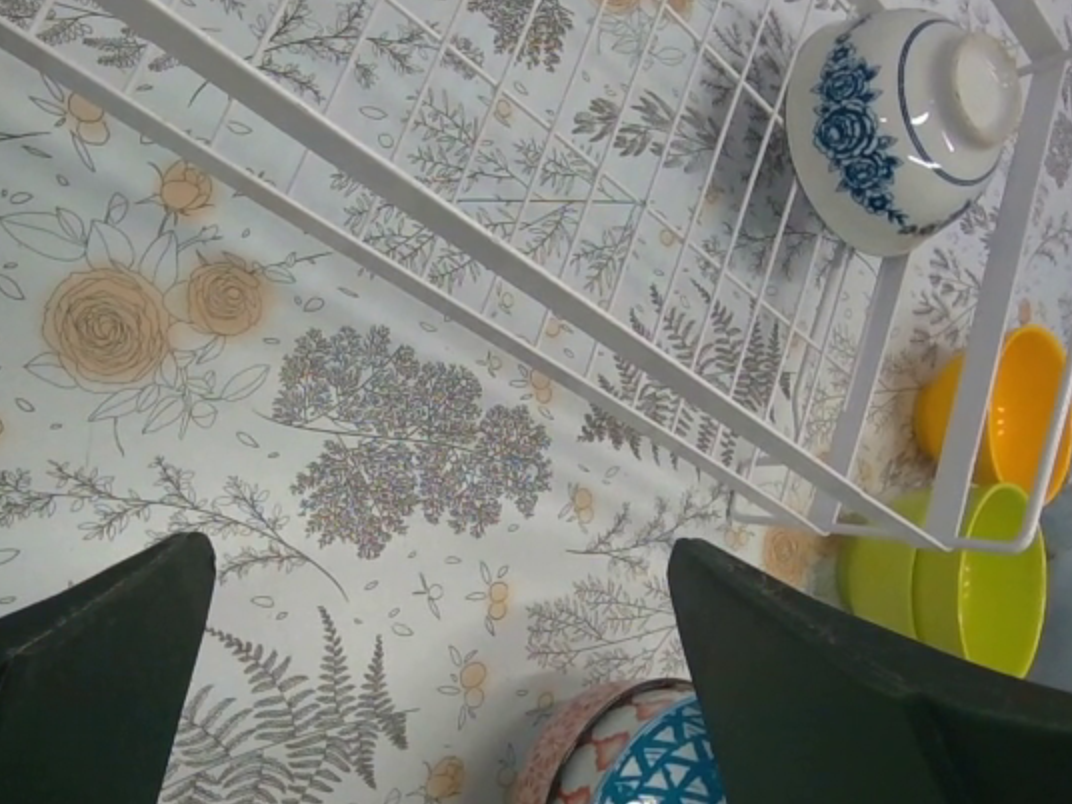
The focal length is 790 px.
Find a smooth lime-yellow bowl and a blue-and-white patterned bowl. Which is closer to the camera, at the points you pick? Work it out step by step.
Smooth lime-yellow bowl: pixel (979, 601), depth: about 45.8 cm
Blue-and-white patterned bowl: pixel (905, 101), depth: about 33.5 cm
Depths: 33.5 < 45.8
Closer to the camera: blue-and-white patterned bowl
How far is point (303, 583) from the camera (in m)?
0.295
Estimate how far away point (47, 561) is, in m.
0.250
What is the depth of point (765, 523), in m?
0.426
